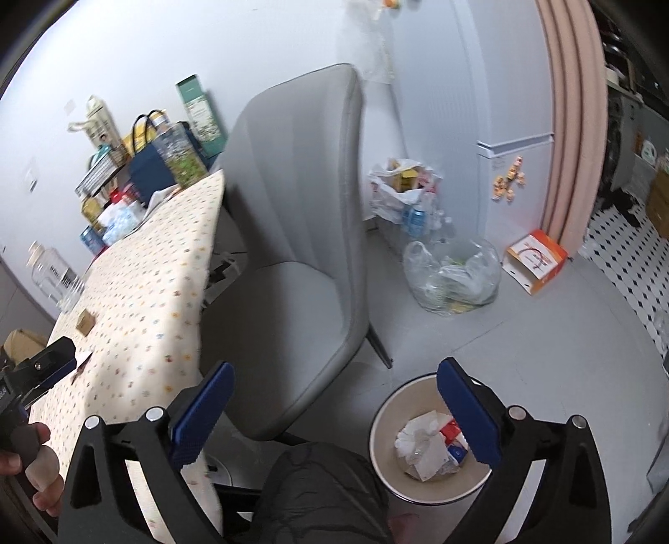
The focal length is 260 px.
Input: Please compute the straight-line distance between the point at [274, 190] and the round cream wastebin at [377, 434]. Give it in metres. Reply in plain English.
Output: It's about 0.57 meters.
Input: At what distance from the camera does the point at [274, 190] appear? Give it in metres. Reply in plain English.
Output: About 0.58 meters from the camera.
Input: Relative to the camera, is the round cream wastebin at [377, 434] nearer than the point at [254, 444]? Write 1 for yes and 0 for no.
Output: 1
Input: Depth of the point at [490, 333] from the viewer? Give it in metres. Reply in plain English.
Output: Depth: 0.82 meters.
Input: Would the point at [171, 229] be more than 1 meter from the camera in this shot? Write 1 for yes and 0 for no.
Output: 0
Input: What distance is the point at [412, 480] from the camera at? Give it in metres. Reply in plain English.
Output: The camera is 0.45 meters from the point at [412, 480].
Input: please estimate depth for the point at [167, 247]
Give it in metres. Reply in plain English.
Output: That's 0.35 meters.
